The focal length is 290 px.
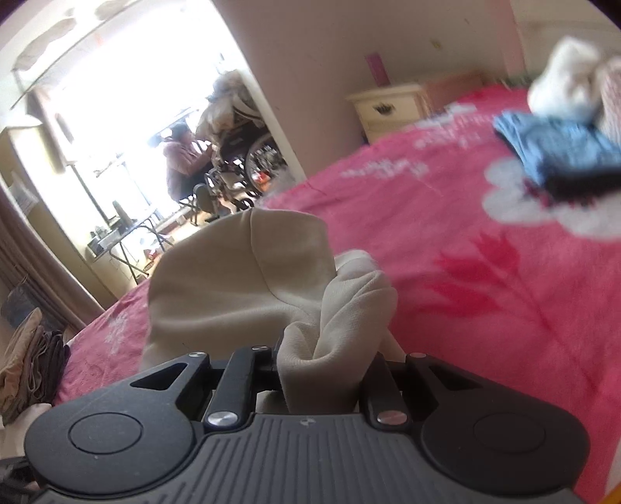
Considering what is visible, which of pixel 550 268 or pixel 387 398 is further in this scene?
pixel 550 268

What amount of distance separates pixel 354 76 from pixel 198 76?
2021mm

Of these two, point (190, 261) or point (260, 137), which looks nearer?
point (190, 261)

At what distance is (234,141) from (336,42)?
925 millimetres

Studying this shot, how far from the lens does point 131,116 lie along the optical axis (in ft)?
7.738

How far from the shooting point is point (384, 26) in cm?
113.2

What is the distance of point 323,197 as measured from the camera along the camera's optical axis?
515 millimetres

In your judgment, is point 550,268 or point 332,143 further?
point 332,143

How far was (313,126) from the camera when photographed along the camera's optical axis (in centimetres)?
143.3

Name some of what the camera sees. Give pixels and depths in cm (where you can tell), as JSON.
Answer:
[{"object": "cream nightstand", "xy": [392, 108], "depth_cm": 104.5}, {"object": "cream garment", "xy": [241, 287]}, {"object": "blanket", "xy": [484, 271], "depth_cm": 23.9}, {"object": "person", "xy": [182, 163], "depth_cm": 233.3}]

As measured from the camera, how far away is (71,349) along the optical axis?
52.7 cm

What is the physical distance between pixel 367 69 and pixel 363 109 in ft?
1.109

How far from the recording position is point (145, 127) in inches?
97.67

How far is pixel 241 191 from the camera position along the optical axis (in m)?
2.064

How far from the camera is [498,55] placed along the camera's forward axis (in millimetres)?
745

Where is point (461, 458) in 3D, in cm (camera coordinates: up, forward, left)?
(-3.9, 4.4, -3.2)

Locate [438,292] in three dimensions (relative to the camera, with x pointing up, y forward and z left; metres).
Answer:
(-0.024, 0.249, -0.120)

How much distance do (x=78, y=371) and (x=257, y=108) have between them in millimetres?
1646
